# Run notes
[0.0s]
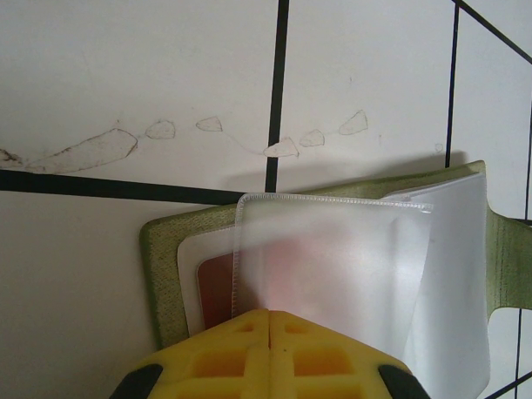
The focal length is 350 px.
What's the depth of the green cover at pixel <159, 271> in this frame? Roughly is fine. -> 8 cm.
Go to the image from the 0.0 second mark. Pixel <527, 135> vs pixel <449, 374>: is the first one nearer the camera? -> No.
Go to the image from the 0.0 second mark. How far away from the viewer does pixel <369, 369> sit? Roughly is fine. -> 6 cm.
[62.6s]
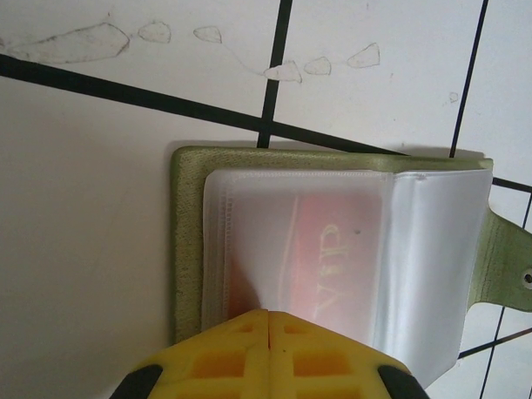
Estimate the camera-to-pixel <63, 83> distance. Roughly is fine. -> 7 cm.
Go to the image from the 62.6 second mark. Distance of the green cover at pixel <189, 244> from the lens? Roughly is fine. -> 9 cm.
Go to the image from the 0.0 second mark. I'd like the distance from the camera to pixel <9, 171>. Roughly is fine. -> 6 cm.
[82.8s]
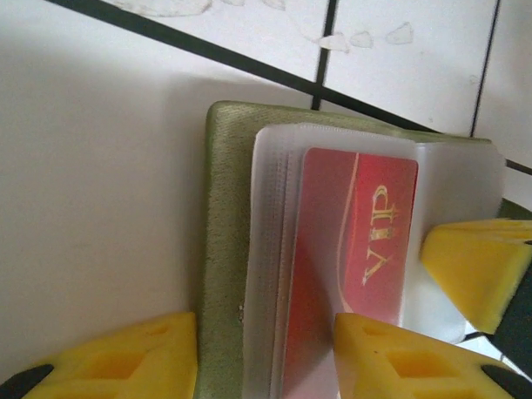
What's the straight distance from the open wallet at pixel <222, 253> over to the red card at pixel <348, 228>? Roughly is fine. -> 3 cm.
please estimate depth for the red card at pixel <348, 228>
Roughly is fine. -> 9 cm.
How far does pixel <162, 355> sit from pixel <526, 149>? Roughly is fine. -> 23 cm.
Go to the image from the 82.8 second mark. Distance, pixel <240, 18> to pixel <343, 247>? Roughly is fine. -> 7 cm.
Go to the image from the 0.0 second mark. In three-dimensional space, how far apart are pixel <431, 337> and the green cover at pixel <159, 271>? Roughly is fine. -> 12 cm.
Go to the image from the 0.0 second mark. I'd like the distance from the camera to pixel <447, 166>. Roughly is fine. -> 16 cm.
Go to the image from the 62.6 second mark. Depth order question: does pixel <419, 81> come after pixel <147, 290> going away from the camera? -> Yes.
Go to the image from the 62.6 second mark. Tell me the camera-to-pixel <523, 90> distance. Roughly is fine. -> 18 cm.
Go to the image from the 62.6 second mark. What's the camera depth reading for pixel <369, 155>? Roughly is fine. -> 12 cm.
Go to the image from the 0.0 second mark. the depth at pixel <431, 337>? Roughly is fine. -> 14 cm.
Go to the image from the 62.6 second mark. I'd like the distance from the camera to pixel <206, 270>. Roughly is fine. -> 9 cm.
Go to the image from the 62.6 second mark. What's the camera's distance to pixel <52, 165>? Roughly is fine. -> 7 cm.
